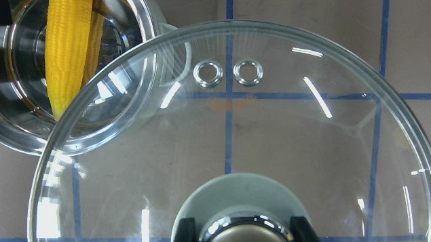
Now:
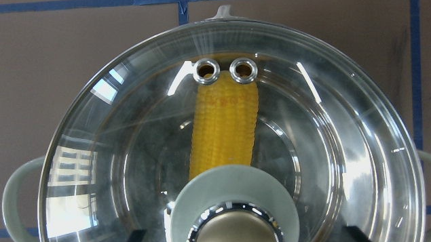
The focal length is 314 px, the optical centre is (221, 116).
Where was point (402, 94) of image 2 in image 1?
[218, 11]
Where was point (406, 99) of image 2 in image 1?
[221, 15]
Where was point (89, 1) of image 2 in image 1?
out of view
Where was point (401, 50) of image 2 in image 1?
out of view
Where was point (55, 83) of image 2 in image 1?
out of view
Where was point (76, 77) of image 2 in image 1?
out of view
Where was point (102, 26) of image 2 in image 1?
out of view
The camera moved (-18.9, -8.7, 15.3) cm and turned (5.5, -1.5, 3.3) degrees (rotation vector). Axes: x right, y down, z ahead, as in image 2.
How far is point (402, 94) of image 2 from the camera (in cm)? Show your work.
In image 1: (218, 11)
Lens distortion: small
Corrected for the turn = (218, 11) rotated by (-5.5, 1.5, -3.3) degrees = (221, 44)
Parallax in x = 221 - 402 = -181 px
Pixels from centre = 221 - 221 = 0 px
Depth = (focal length · move right - pixels from centre · move ahead) / parallax = (314 · (-18.9) - 0 · 15.3) / (-181) = (-5934.6 - 0) / (-181) = -5934.6 / (-181) = 32.8 cm
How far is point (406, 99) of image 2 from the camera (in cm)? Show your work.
In image 1: (221, 15)
Lens distortion: small
Corrected for the turn = (221, 15) rotated by (-5.5, 1.5, -3.3) degrees = (224, 47)
Parallax in x = 224 - 406 = -182 px
Pixels from centre = 224 - 221 = 3 px
Depth = (focal length · move right - pixels from centre · move ahead) / parallax = (314 · (-18.9) - 3 · 15.3) / (-182) = (-5934.6 - 45.9) / (-182) = -5980.5 / (-182) = 32.9 cm
